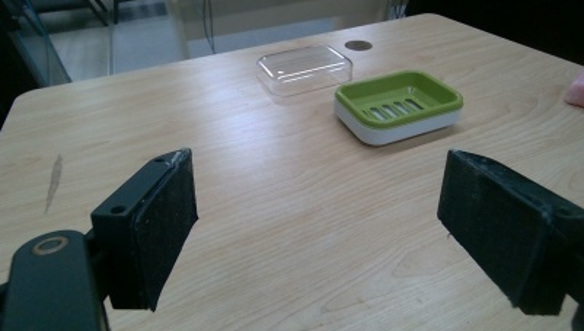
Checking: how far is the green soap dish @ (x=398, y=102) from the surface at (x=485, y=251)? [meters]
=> 0.340 meters or so.
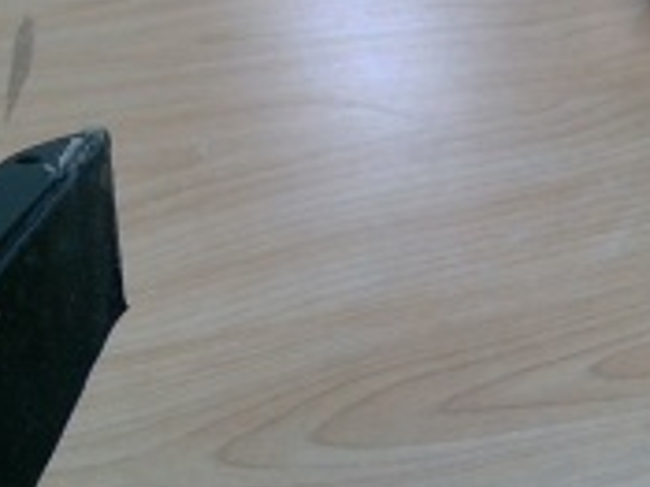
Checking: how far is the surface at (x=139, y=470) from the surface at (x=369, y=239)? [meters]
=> 0.112 meters or so.
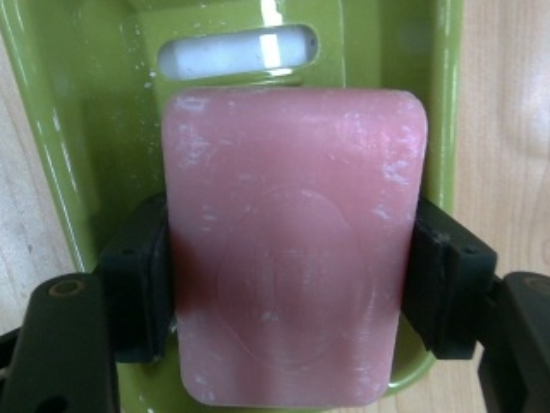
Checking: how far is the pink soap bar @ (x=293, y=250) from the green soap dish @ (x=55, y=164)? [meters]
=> 0.051 meters or so.
